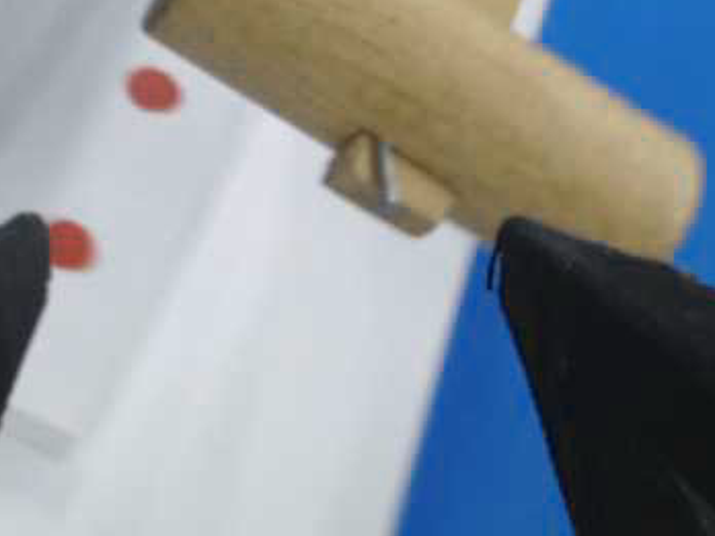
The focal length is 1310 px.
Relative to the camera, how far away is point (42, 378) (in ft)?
1.075

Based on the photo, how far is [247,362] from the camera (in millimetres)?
374

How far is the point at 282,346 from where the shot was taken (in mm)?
381

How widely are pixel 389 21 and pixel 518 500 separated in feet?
0.641

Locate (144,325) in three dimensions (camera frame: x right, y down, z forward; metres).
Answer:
(-0.059, 0.016, 0.364)

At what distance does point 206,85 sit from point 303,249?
0.058 metres

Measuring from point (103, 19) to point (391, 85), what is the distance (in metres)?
0.184

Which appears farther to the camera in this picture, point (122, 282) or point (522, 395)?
point (522, 395)

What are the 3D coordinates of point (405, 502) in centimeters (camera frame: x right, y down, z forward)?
(1.3, 6.6, 37.3)

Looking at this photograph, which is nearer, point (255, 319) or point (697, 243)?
point (255, 319)

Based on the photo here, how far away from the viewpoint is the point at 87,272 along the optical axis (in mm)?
348

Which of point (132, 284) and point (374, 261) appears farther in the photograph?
point (374, 261)

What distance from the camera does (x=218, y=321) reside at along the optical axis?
1.236 feet

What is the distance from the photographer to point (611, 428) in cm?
14.0

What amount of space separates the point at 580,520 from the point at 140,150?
256 millimetres

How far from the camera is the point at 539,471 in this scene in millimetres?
394

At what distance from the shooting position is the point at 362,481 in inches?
14.52

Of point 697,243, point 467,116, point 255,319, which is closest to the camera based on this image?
point 467,116

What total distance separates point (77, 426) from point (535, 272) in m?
0.200

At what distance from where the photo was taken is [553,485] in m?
0.394

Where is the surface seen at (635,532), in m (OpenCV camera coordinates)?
(0.027, 0.026, 0.133)

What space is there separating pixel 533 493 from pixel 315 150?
126 mm

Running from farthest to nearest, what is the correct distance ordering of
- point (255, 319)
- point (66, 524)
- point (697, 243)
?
point (697, 243) → point (255, 319) → point (66, 524)
